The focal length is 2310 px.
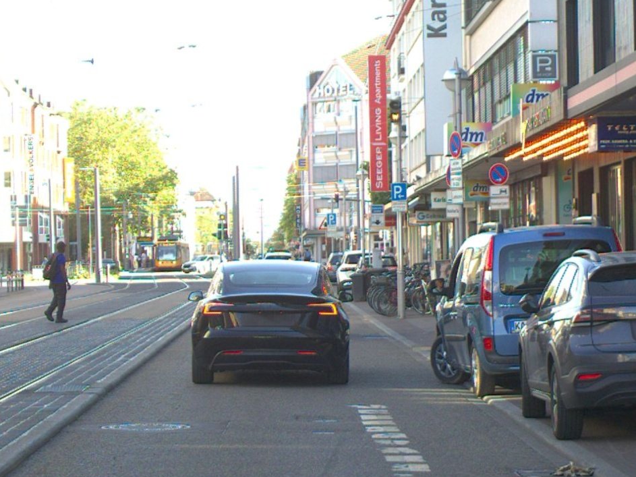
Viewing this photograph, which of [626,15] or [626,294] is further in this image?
[626,15]

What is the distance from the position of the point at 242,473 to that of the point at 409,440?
3.37 metres

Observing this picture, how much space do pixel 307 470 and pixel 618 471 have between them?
2226 mm

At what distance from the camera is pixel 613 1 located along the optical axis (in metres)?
44.0

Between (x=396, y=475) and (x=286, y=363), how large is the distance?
9.63 metres

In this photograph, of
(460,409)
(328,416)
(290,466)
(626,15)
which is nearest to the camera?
(290,466)

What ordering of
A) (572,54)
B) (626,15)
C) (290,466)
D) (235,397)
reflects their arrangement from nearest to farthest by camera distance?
(290,466), (235,397), (626,15), (572,54)

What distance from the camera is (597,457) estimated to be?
1775cm

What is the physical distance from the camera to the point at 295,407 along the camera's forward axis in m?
23.7

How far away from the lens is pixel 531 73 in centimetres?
6163

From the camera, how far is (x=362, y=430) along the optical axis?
67.8ft

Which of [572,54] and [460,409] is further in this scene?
[572,54]

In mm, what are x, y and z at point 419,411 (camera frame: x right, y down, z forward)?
(1019, 1718, 23153)

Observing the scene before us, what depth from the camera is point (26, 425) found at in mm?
19789

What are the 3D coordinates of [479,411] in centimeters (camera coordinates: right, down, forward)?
(163, 173, 2330)

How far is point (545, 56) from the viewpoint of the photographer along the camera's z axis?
57.8m

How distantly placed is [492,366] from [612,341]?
6811 millimetres

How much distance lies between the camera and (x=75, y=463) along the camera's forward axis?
17017mm

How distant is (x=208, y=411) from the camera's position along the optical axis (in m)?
23.0

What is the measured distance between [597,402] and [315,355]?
26.2ft

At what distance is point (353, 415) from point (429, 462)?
207 inches

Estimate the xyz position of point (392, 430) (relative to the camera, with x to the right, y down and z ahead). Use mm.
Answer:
(670, 1704, 20652)
